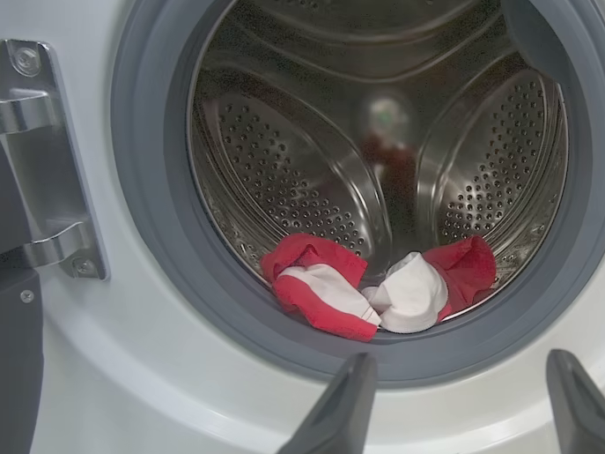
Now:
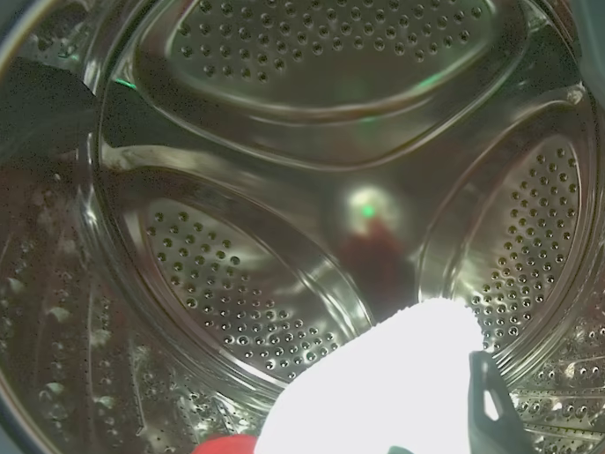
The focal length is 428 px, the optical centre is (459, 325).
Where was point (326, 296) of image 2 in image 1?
[349, 181]
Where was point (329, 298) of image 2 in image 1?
[351, 183]
